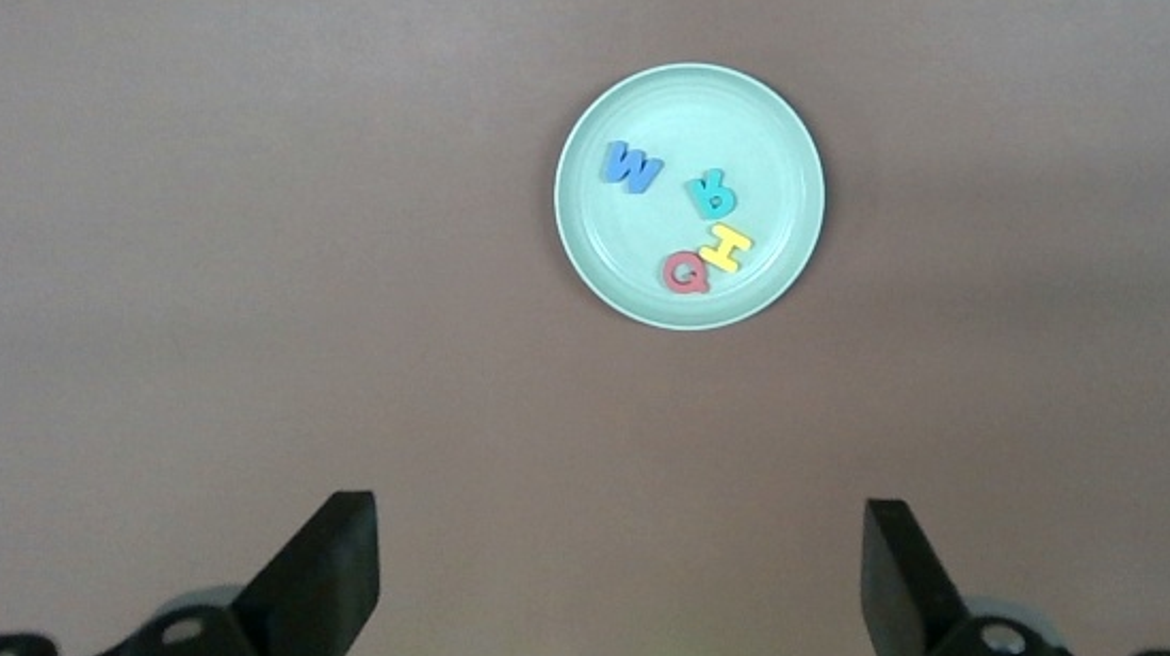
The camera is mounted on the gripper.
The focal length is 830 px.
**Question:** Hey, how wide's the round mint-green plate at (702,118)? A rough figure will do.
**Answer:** About 199 mm

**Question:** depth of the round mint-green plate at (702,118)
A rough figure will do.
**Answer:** About 622 mm

